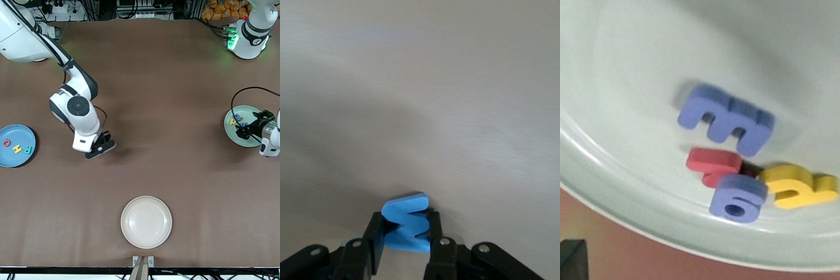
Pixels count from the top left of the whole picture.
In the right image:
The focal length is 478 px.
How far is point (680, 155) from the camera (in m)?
0.224
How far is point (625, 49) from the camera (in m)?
0.182
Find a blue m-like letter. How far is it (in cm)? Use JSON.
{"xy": [724, 119], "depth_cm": 19.1}
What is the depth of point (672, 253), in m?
0.314
